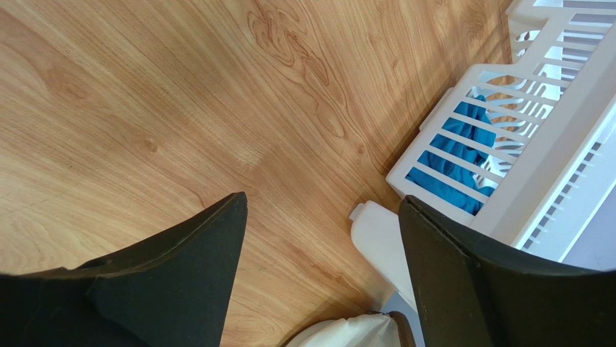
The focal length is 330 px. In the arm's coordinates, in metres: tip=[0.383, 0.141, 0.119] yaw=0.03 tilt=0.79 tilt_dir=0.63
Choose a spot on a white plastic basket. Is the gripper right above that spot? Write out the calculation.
White plastic basket: at (569, 113)
Going straight down, the gripper lands at: (225, 135)
Gap right in the picture ~ 0.226 m
Gap up in the picture ~ -0.002 m
Picture right, in the arm's axes = (cos(yaw), sin(yaw)) = (cos(0.03), sin(0.03)) = (1.000, 0.030)
Picture up, in the arm's axes = (-sin(yaw), cos(yaw)) = (-0.030, 1.000)
Move = gap right * picture right + gap up * picture up = 0.226 * (1.000, 0.030) + (-0.002) * (-0.030, 1.000) = (0.226, 0.005) m
New position = tip + move = (0.383, 0.141) + (0.226, 0.005) = (0.609, 0.146) m
Distance to move = sqrt(0.226**2 + 0.005**2) = 0.226 m
Lined up (within 0.02 m)? 0.226 >= 0.02, so no
